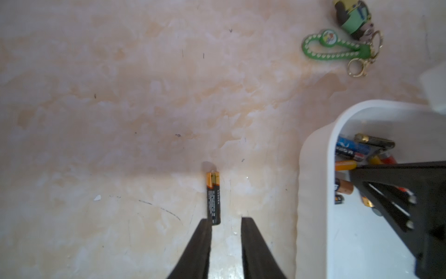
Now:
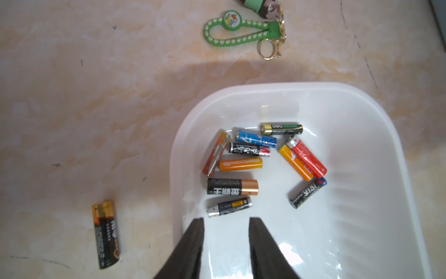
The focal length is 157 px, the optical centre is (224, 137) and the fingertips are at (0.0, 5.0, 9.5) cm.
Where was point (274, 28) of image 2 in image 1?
[365, 50]
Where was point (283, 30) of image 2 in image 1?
[376, 54]
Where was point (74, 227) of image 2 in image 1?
[186, 187]
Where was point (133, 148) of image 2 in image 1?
[236, 133]
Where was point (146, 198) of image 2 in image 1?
[243, 177]
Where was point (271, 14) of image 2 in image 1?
[365, 37]
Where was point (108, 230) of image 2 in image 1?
[218, 195]
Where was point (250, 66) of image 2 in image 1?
[338, 80]
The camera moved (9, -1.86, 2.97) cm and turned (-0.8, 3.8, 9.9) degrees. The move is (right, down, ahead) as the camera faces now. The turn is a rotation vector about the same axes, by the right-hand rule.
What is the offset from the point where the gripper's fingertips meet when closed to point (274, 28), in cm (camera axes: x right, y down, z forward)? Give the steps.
Same point in image 1: (365, 50)
Lens distortion: small
Corrected for the turn = (365, 50) rotated by (0.8, -3.8, -9.9) degrees = (332, 31)
Parallax in x = 332 − 274 = 58 px
Pixels from centre = 332 − 224 = 108 px
Depth = (focal length × move right − pixels from centre × move ahead) ÷ parallax = (157 × 9 − 108 × 2.97) ÷ 58 = (1413 − 320.76) ÷ 58 = 1092.24 ÷ 58 = 18.8 cm
Right of the camera ≈ 6.0 cm
Down from the camera ≈ -12.3 cm
From the fingertips = (right, down, depth) − fingertips = (6.0, -12.3, 18.8) − (0.0, 5.0, 9.5) = (6.0, -17.3, 9.3) cm
Between the fingers? no
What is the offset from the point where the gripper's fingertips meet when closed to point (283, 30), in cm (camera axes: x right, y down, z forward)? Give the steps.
Same point in image 1: (376, 54)
Lens distortion: small
Corrected for the turn = (376, 54) rotated by (0.8, -3.8, -9.9) degrees = (343, 33)
Parallax in x = 343 − 283 = 60 px
Pixels from centre = 343 − 224 = 119 px
Depth = (focal length × move right − pixels from centre × move ahead) ÷ parallax = (157 × 9 − 119 × 2.97) ÷ 60 = (1413 − 353.43) ÷ 60 = 1059.57 ÷ 60 = 17.7 cm
Right of the camera ≈ 6.6 cm
Down from the camera ≈ -11.4 cm
From the fingertips = (right, down, depth) − fingertips = (6.6, -11.4, 17.7) − (0.0, 5.0, 9.5) = (6.6, -16.4, 8.2) cm
Between the fingers? no
